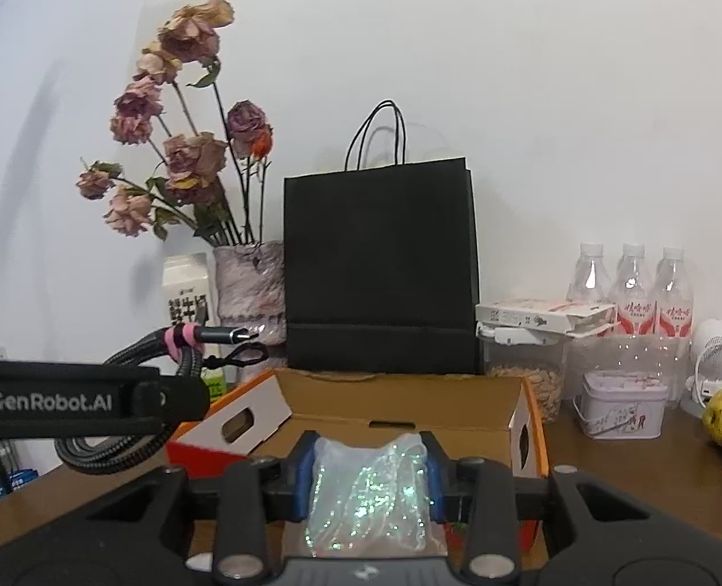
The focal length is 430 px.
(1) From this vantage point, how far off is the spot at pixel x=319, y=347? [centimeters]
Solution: Its depth is about 57.2 centimeters.
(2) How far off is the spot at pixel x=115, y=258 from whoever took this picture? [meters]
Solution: The spot at pixel x=115, y=258 sits about 0.863 meters away.
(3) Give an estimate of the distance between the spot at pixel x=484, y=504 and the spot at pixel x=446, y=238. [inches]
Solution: Looks like 17.3 inches.
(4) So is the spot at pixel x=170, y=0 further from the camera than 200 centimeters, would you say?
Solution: no
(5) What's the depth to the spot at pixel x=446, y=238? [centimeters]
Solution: Roughly 49.2 centimeters from the viewpoint.
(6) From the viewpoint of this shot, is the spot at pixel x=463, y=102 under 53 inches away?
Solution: yes
